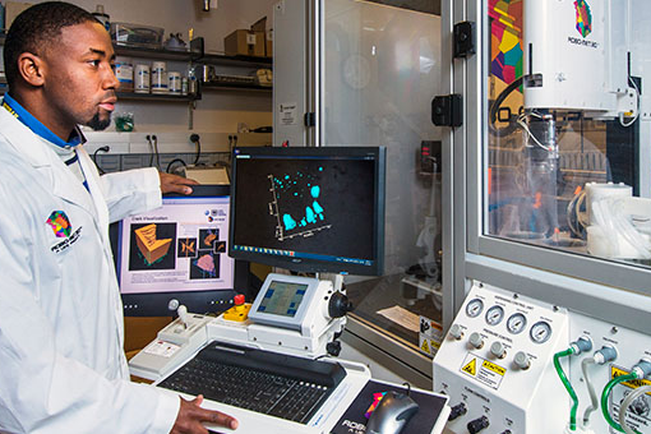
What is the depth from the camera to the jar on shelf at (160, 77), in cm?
400.0
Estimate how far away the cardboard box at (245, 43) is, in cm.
421.1
